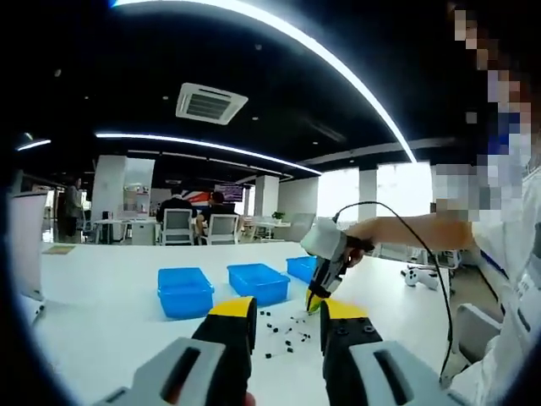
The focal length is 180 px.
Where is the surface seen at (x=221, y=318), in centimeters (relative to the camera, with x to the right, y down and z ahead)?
(-3.2, 5.2, 7.9)

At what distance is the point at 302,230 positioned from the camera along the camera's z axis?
5.937 ft

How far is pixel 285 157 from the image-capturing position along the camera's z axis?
15.817 ft

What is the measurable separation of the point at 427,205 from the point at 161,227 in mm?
5463

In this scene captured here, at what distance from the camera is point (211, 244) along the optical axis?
2.394 m

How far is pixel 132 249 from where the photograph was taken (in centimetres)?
66.4

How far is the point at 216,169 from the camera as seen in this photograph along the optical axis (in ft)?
16.481

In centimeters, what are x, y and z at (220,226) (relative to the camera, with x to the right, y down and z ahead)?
(-90.0, 10.9, 245.5)

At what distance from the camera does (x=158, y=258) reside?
633 millimetres

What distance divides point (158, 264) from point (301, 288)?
1.801ft

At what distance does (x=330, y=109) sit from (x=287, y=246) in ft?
7.902

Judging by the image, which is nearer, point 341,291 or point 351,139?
point 341,291

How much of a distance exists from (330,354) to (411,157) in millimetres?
4575

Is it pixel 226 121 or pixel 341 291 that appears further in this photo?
pixel 226 121

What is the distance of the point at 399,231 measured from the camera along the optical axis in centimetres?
30.2

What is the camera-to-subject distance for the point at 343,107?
2.346 m

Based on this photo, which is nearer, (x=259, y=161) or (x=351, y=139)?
(x=351, y=139)
